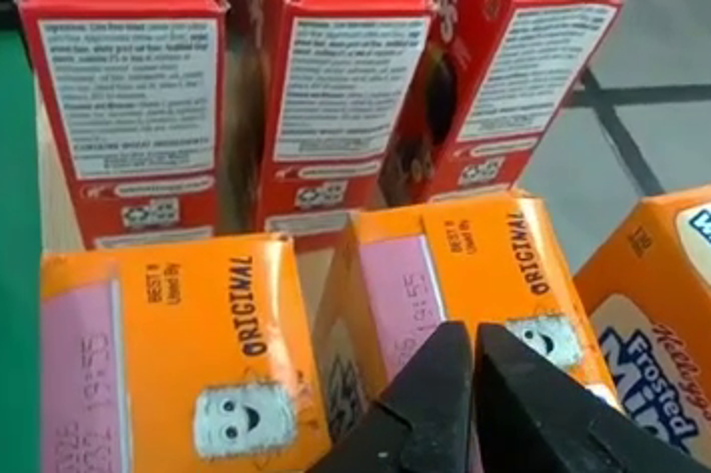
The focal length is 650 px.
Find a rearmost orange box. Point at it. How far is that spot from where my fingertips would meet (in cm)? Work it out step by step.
Where the fingertips would meet: pixel (484, 361), depth ~ 10.9 cm
Rearmost orange box: pixel (181, 399), depth ~ 9.3 cm
Forward = object depth - fingertip depth = 9.3 - 10.9 = -1.6 cm
Right of the fingertips ~ -4.5 cm
Down from the fingertips ~ 0.3 cm
Total distance = sqrt(forward**2 + right**2 + down**2) = sqrt((-1.6)**2 + (-4.5)**2 + 0.3**2) = 4.8 cm
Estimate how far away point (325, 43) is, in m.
0.163
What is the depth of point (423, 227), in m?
0.124
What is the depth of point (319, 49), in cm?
16.5
